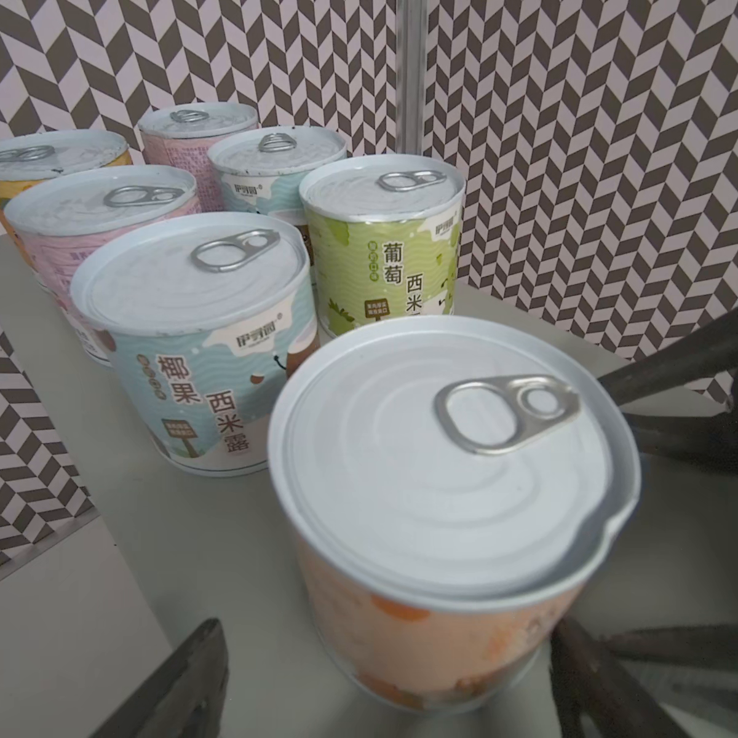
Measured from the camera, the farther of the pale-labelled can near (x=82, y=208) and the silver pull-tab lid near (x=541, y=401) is the pale-labelled can.
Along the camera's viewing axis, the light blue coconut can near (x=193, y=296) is 130mm out.
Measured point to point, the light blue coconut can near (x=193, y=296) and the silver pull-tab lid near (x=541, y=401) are 107mm apart.
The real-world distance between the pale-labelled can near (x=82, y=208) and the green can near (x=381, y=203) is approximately 130mm.
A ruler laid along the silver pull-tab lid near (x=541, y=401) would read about 31mm.
